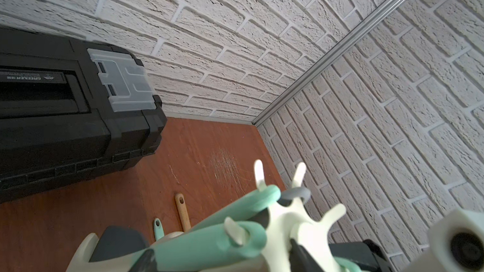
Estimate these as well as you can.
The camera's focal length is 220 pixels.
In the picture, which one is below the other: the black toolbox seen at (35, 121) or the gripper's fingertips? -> The gripper's fingertips.
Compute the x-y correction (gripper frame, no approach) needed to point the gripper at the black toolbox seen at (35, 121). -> 241 mm to the left, 26 mm down.
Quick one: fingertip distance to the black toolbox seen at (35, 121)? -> Roughly 308 mm.
